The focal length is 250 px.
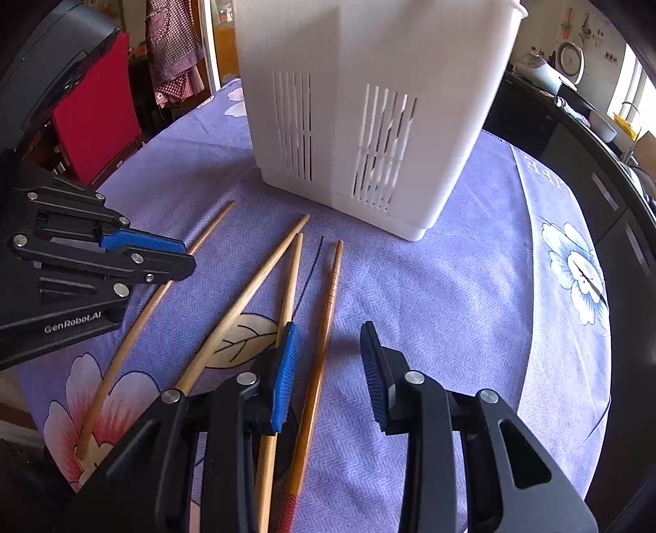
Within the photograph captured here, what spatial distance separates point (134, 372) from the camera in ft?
0.362

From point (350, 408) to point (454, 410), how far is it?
58mm

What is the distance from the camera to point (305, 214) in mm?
174

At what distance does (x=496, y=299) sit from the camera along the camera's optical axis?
0.145 m

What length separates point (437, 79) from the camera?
7.2cm

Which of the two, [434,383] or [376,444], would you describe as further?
[376,444]

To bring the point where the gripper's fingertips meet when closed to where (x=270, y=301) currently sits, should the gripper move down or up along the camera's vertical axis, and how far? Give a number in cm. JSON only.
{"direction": "up", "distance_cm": 1.9}

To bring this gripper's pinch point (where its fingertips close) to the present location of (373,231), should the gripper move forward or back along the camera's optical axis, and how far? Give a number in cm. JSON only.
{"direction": "forward", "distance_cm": 3.9}

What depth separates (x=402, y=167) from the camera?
119 millimetres

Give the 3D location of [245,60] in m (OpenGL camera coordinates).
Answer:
(-0.045, 0.118, -0.100)

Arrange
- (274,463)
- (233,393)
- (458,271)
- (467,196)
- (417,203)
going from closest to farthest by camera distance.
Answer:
(233,393)
(274,463)
(417,203)
(458,271)
(467,196)

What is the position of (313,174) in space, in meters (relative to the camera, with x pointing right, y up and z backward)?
(-0.008, 0.062, -0.157)

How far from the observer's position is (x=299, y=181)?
0.168 m

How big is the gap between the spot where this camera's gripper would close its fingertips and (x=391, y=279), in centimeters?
5.4

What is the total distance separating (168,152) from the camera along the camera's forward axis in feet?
0.740

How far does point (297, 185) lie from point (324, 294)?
0.083m

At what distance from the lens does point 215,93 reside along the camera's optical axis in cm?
32.8

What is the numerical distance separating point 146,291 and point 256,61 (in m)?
0.156

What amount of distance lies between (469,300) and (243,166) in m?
0.210

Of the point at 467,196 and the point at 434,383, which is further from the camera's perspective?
the point at 467,196

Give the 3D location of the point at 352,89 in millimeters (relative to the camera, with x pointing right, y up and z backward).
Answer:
(13, 84, -95)

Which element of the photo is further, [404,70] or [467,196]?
[467,196]

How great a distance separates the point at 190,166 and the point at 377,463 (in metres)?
0.276

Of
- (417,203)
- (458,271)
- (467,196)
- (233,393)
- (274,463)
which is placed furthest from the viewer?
(467,196)

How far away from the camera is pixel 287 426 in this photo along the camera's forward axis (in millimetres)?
105

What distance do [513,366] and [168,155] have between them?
1.201ft

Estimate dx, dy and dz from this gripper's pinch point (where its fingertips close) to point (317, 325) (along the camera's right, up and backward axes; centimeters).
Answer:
(-0.5, 0.7, -0.4)
